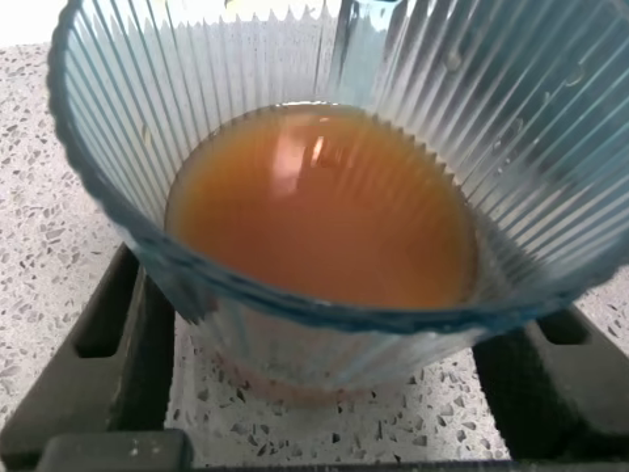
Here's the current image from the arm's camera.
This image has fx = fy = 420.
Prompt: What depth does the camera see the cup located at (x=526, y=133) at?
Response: 3.9 inches

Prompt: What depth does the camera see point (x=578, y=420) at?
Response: 2.7 inches

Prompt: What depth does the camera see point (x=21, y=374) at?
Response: 5.0 inches

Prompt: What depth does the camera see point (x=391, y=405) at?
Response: 5.5 inches

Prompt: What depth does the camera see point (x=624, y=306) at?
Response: 6.6 inches

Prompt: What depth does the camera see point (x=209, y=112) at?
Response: 4.4 inches

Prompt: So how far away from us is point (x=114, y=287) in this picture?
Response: 3.4 inches

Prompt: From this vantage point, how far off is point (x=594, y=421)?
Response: 2.7 inches

